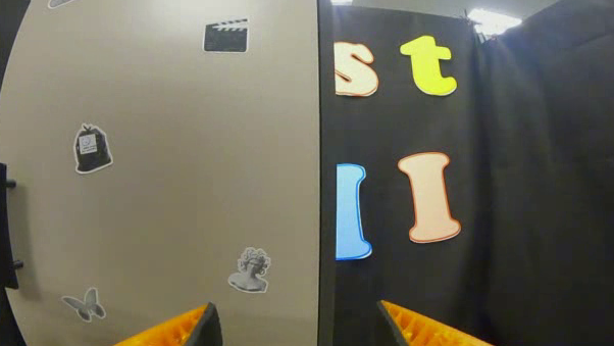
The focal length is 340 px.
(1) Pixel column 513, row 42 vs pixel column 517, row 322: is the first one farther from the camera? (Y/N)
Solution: Y
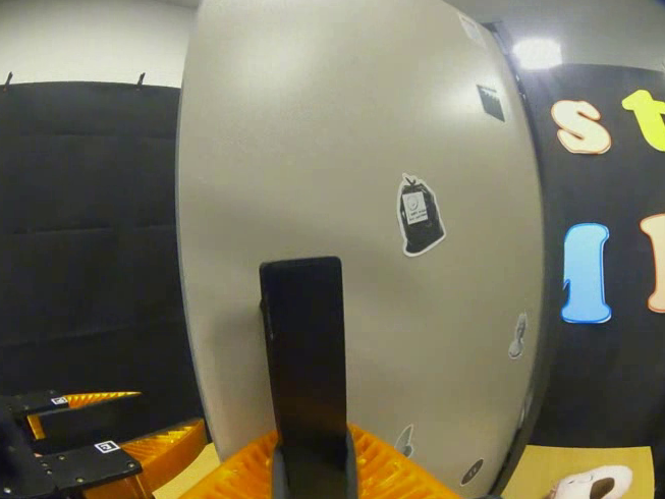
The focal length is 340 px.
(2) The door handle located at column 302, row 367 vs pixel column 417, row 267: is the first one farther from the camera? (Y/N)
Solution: N
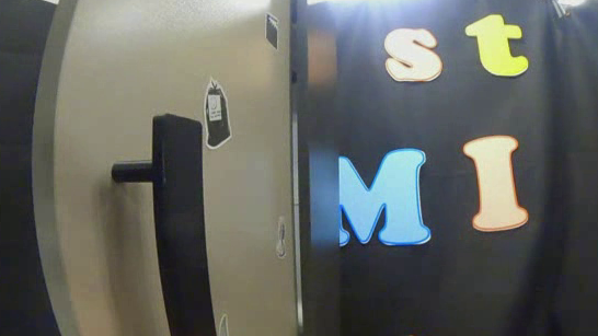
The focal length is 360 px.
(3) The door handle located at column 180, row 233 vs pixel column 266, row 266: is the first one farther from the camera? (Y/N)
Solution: N
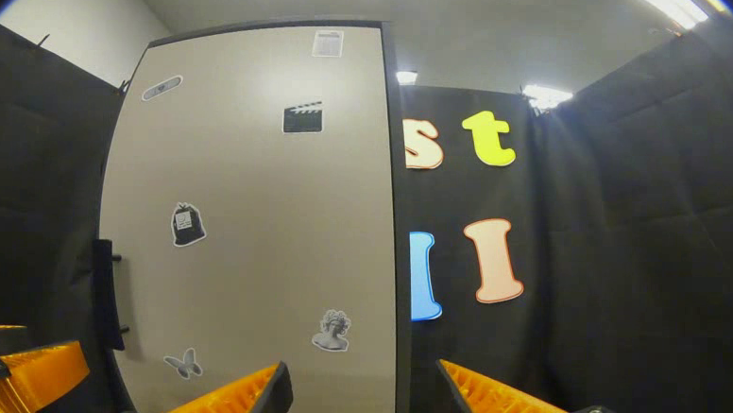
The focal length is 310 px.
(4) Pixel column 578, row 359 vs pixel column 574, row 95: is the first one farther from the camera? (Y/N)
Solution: N
